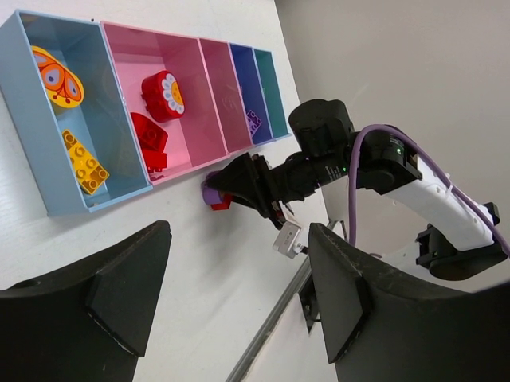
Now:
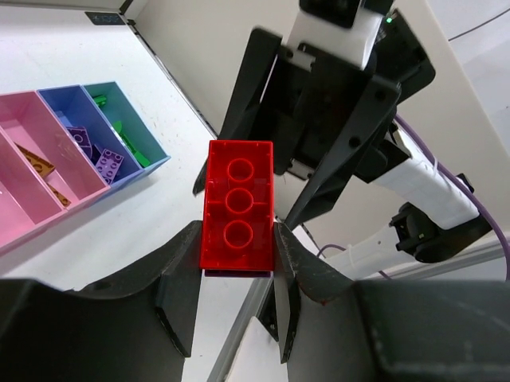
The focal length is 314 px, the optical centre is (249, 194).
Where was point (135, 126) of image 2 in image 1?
[270, 96]
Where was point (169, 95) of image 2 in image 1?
[286, 73]
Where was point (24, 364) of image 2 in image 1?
on the gripper
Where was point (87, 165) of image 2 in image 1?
[243, 121]
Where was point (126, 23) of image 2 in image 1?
out of view
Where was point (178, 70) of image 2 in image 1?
[294, 52]
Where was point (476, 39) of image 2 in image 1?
out of view
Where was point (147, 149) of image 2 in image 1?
[271, 119]
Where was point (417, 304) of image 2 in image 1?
on the gripper
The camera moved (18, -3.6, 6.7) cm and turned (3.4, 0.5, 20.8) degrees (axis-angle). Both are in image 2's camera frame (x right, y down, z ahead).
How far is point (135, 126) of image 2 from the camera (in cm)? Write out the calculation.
Match in image 1: (270, 96)
Lens distortion: small
With the camera's turn undone = (270, 96) rotated by (-3.4, -0.5, -20.8) degrees = (235, 115)
Parallax in x = 235 - 135 = 100 px
Pixels from centre = 235 - 249 = -14 px
Depth = (focal length * move right - pixels from centre * move ahead) / parallax = (314 * 18 - (-14) * 6.7) / 100 = (5652 - (-93.8)) / 100 = 5745.8 / 100 = 57.5 cm
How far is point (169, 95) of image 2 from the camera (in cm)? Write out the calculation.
Match in image 1: (286, 73)
Lens distortion: small
With the camera's turn undone = (286, 73) rotated by (-3.4, -0.5, -20.8) degrees = (241, 89)
Parallax in x = 241 - 169 = 72 px
Pixels from centre = 241 - 249 = -8 px
Depth = (focal length * move right - pixels from centre * move ahead) / parallax = (314 * 18 - (-8) * 6.7) / 72 = (5652 - (-53.6)) / 72 = 5705.6 / 72 = 79.2 cm
